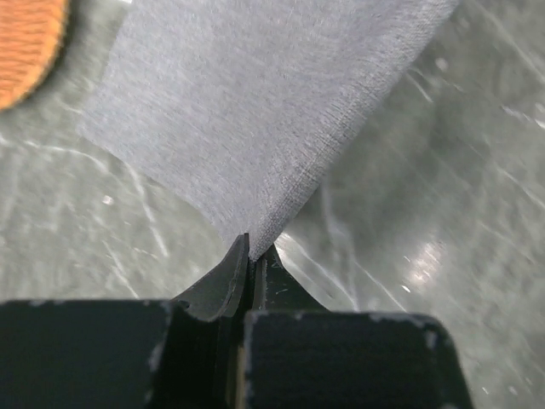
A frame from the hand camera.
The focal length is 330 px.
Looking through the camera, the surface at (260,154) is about 227mm away.
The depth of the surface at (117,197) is 263mm.
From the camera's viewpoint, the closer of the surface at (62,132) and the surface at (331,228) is the surface at (331,228).
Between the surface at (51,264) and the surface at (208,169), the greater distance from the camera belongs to the surface at (51,264).
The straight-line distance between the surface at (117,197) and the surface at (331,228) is 169mm.
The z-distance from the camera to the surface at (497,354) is 207mm.
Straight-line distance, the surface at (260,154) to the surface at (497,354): 198mm.
